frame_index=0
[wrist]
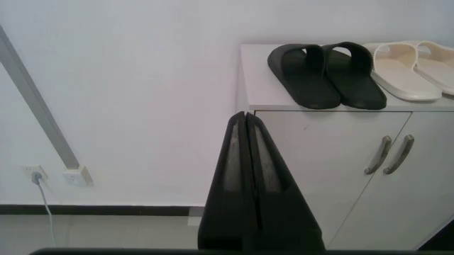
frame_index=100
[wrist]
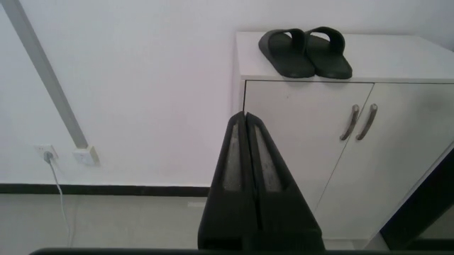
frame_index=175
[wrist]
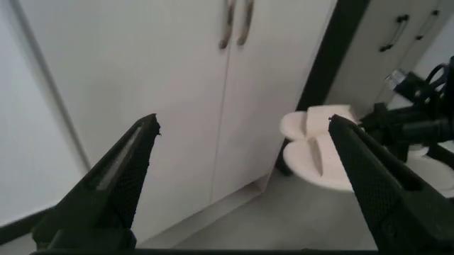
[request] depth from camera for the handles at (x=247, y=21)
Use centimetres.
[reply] 31.1 centimetres
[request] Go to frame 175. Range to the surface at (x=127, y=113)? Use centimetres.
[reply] 28.1 centimetres
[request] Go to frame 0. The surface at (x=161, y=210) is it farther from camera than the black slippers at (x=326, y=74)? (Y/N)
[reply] Y
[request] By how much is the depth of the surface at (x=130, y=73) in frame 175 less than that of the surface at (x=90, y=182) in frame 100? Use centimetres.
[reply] 68.8 centimetres
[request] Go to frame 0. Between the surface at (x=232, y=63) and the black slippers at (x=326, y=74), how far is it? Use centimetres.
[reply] 24.7 centimetres
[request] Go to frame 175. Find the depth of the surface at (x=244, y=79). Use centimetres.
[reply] 38.4 centimetres
